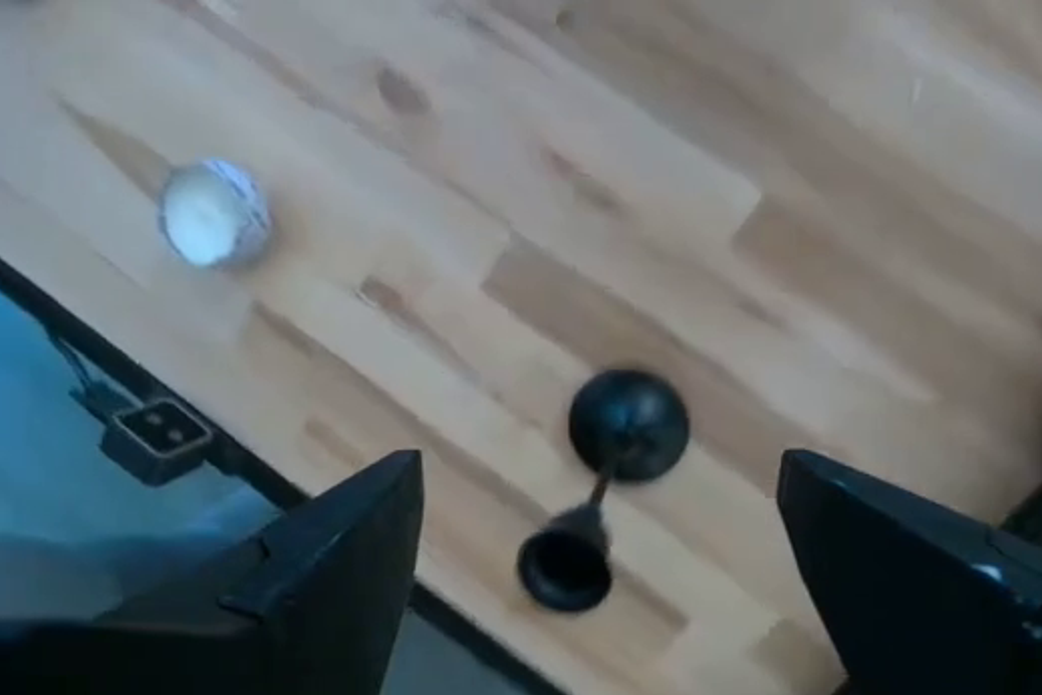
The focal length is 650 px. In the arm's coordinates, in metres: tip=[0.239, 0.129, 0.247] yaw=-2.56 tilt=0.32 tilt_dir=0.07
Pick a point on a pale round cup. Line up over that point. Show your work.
Pale round cup: at (211, 211)
Going straight down, the gripper lands at: (705, 302)
Error right in the image ≈ -0.283 m
Error up in the image ≈ 0.048 m
Image right, in the arm's axes = (cos(yaw), sin(yaw)) = (cos(-2.56), sin(-2.56)) = (-0.836, -0.549)
Image up, in the arm's axes = (-sin(yaw), cos(yaw)) = (0.549, -0.836)
Move = error right * image right + error up * image up = -0.283 * (-0.836, -0.549) + 0.048 * (0.549, -0.836) = (0.263, 0.115) m
New position = tip + move = (0.239, 0.129) + (0.263, 0.115) = (0.502, 0.244) m
Distance to move = sqrt(0.263^2 + 0.115^2) = 0.287 m
Lined up already (within 0.02 m)? 0.287 >= 0.02, so no
